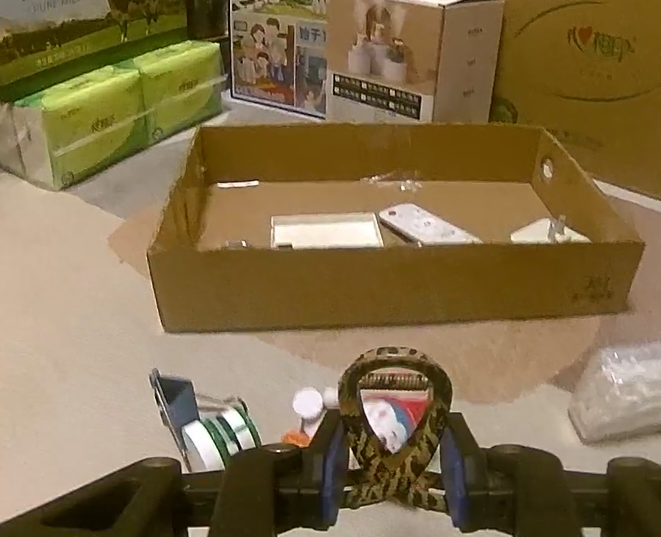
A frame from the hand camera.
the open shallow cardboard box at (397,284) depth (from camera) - 35.3cm
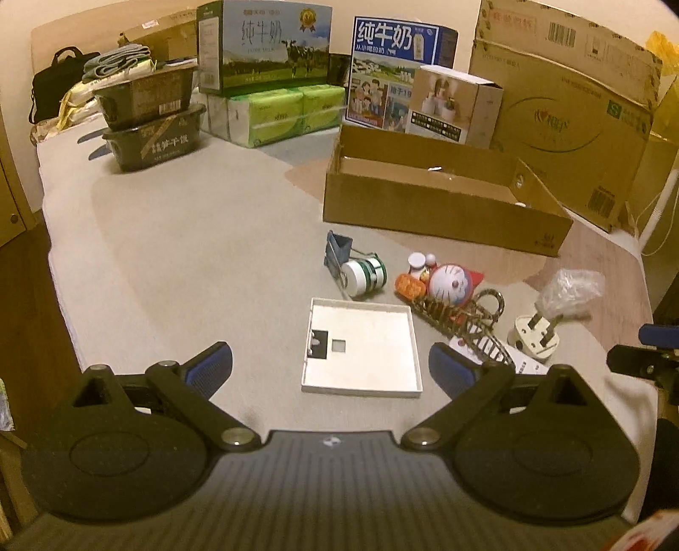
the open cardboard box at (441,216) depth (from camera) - 35.5cm
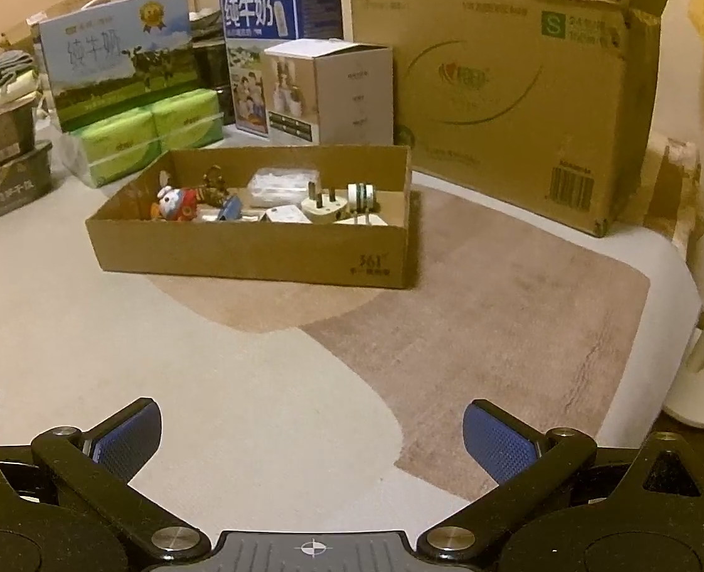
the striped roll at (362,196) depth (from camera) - 54.9cm
